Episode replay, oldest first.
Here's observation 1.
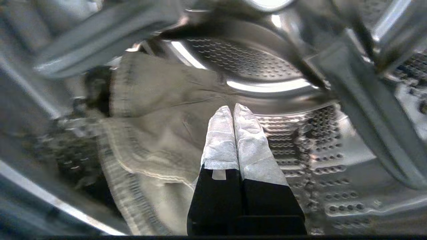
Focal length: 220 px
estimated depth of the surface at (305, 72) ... 41 centimeters
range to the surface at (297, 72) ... 42 centimeters
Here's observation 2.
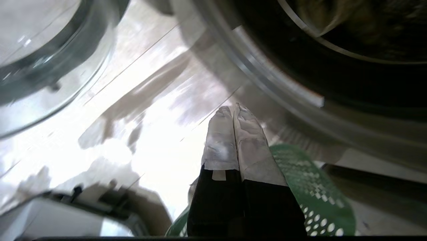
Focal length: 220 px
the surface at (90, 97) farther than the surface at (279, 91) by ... 36 centimeters
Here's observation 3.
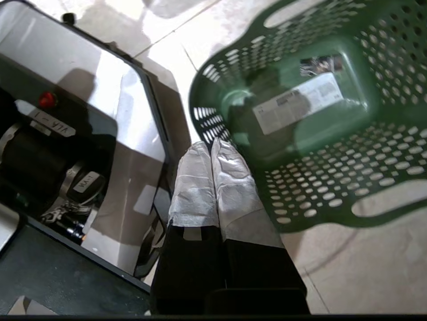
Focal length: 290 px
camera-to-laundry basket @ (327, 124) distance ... 69 centimeters
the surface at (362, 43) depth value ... 59 centimeters
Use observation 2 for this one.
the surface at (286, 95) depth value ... 44 centimeters
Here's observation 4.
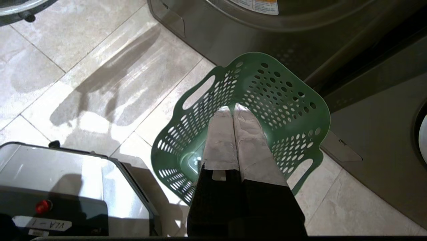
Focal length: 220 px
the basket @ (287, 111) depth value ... 60 centimeters
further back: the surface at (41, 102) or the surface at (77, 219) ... the surface at (41, 102)
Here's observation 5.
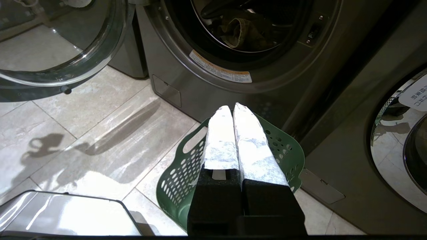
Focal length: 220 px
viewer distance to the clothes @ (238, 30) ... 73 centimeters
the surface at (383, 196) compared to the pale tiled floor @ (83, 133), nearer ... the surface at (383, 196)
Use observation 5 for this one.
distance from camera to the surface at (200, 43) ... 75 centimeters
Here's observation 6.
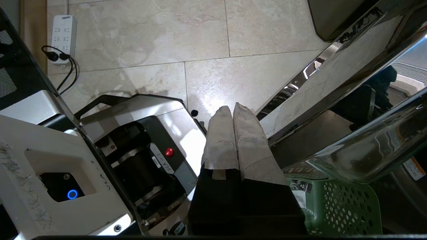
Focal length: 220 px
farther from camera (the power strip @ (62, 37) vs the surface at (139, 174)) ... the power strip @ (62, 37)
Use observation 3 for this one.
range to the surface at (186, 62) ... 69 centimeters
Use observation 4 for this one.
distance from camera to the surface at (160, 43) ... 85 centimeters
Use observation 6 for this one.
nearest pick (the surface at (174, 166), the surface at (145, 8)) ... the surface at (174, 166)
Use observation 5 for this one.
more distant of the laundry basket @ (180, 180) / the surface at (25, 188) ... the surface at (25, 188)
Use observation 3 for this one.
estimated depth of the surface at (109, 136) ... 48 centimeters
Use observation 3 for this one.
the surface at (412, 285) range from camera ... 78 centimeters
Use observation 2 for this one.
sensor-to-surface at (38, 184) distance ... 77 centimeters
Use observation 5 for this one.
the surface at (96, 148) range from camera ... 89 centimeters
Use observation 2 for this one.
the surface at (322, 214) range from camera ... 52 centimeters
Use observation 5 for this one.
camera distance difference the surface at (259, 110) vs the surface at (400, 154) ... 20 centimeters
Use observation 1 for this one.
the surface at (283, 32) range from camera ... 40 centimeters
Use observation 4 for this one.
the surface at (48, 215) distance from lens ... 46 centimeters
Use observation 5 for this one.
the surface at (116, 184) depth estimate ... 82 centimeters
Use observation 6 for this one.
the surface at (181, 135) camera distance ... 69 centimeters
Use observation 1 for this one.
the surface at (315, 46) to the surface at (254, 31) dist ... 12 centimeters
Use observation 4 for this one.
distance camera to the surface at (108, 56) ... 82 centimeters
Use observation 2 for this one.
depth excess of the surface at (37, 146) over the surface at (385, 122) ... 45 centimeters
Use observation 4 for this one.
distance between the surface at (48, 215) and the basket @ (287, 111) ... 62 centimeters
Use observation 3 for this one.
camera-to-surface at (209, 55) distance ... 68 centimeters
